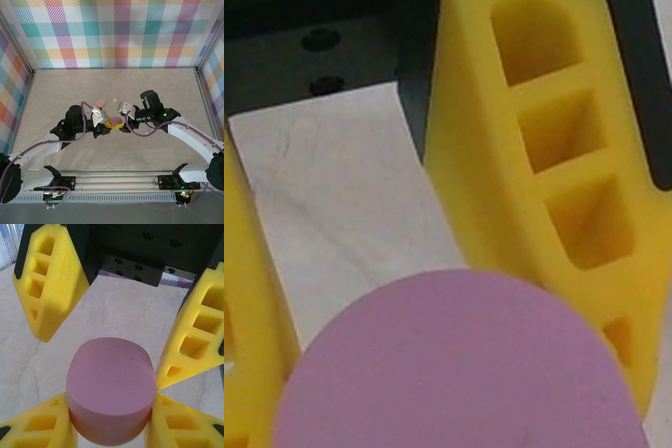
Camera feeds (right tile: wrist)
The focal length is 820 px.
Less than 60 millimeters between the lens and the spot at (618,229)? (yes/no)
no

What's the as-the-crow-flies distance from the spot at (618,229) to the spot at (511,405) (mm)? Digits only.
31

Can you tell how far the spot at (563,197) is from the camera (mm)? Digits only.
103

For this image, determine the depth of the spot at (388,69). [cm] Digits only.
15.5

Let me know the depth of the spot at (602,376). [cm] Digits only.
8.9

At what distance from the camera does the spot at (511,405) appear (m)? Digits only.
0.087

